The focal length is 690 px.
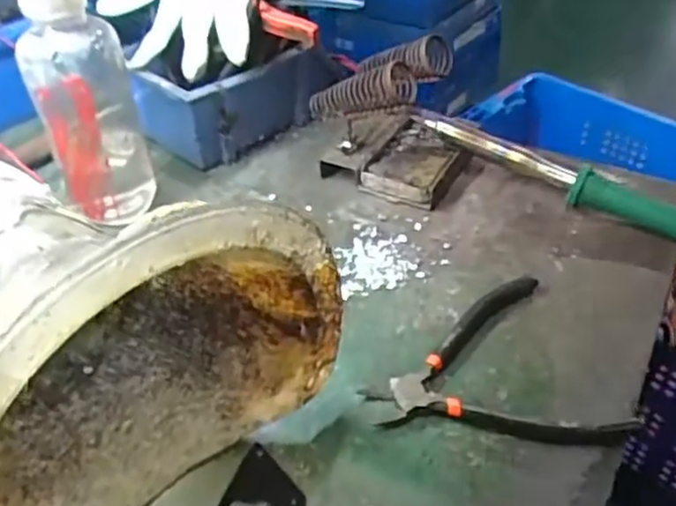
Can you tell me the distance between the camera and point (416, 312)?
18.28 inches

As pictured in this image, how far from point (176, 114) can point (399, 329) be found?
283 mm

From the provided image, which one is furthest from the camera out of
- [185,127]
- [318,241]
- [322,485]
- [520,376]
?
[185,127]

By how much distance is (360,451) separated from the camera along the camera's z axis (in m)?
0.381

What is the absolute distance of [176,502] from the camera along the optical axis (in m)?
0.365

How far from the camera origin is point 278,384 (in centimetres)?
38.3

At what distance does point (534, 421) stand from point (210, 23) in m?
0.403

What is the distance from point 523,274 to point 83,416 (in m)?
0.297

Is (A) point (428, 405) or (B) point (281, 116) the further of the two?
(B) point (281, 116)

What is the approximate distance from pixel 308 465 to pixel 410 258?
0.604ft

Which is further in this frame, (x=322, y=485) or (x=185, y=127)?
(x=185, y=127)

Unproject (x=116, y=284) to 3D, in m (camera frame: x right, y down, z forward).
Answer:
(-0.075, 0.011, 0.235)

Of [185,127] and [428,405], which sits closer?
[428,405]

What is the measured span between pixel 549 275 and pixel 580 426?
0.443 feet

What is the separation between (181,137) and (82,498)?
34.2cm

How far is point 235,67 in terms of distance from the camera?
55.3 centimetres

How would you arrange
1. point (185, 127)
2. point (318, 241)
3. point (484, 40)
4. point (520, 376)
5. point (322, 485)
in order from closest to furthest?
point (318, 241), point (322, 485), point (520, 376), point (185, 127), point (484, 40)

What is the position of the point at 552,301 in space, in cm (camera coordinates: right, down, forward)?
(14.5, 3.3, 46.8)

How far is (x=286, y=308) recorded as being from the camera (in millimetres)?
353

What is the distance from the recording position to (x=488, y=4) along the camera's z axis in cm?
174.2

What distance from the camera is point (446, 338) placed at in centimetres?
44.2

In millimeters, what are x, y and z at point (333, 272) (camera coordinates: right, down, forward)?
(-2, 10, 342)

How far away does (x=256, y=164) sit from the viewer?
2.007ft
